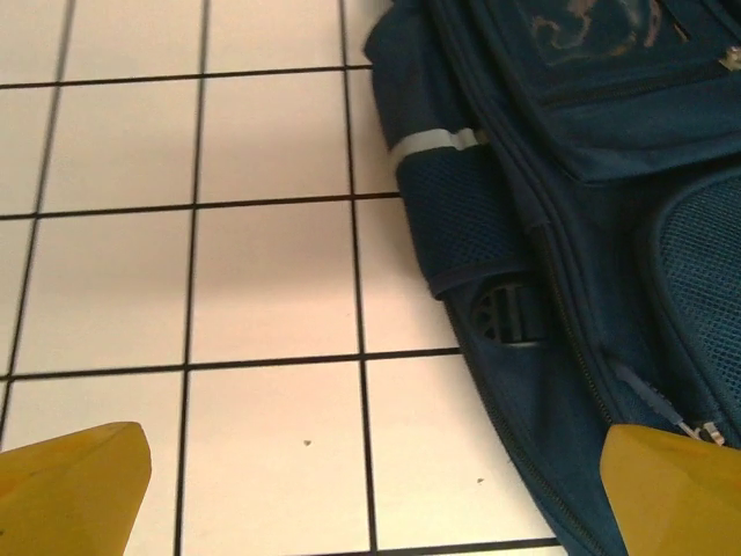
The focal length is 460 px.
**Which side of the zipper at (610, 92) do I nudge, left or right, so it ends up farther from the middle of the image?**
left

**In a 180-degree rotated copy of this photo, is the gripper to the left of the zipper at (610, 92)?**
no

